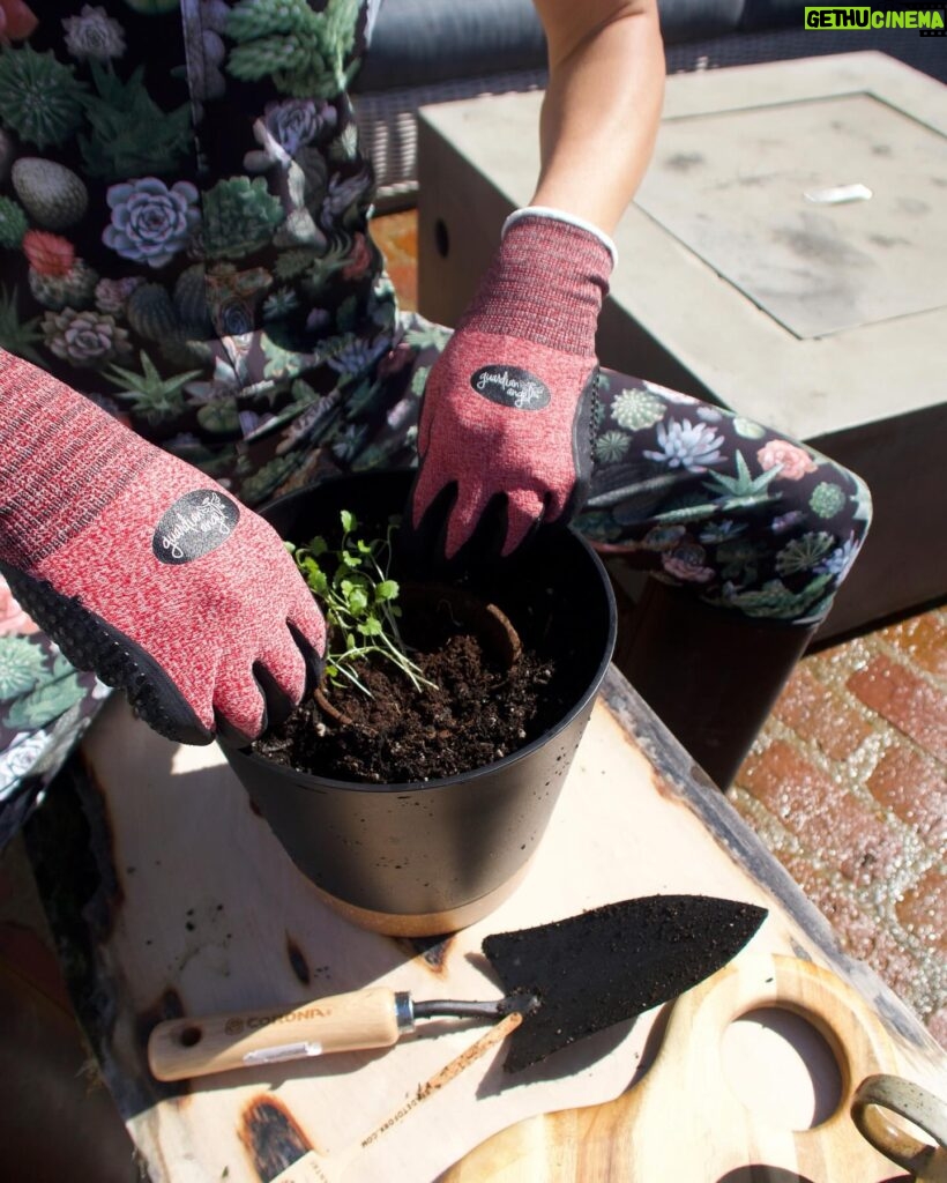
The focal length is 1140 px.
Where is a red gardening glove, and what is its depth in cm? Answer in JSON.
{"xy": [516, 384], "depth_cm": 58.8}
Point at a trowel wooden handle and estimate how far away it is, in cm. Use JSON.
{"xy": [276, 1034], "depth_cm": 55.1}
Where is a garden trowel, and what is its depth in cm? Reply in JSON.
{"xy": [531, 976], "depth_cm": 57.4}
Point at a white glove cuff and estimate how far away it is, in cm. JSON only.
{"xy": [565, 218], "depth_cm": 67.4}
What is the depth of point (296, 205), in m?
0.668
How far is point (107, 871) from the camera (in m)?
0.641
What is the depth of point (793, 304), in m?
0.943
